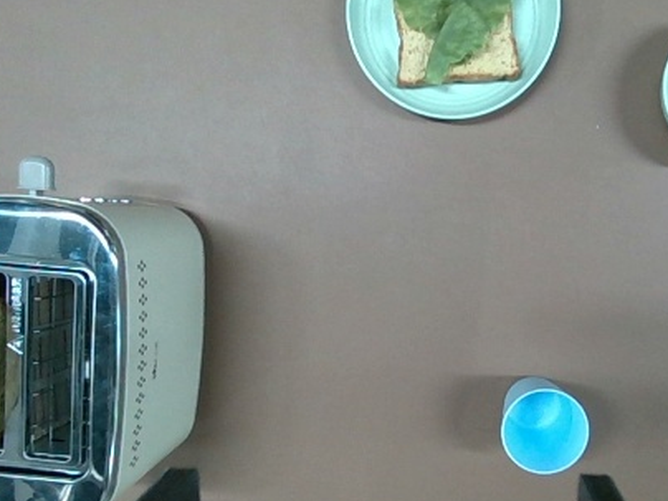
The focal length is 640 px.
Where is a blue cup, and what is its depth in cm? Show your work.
Location: (544, 420)
Endpoints: (544, 379), (544, 473)
Size in the image = 473 − 379 = 94 px
Real size ≈ 8.4 cm
Distance = focal length × real size / size in the image = 640 × 8.4 / 94 = 57.2 cm
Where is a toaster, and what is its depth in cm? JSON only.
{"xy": [100, 275], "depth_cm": 46.6}
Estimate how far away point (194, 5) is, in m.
0.622
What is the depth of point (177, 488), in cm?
13.9
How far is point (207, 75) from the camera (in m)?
0.627
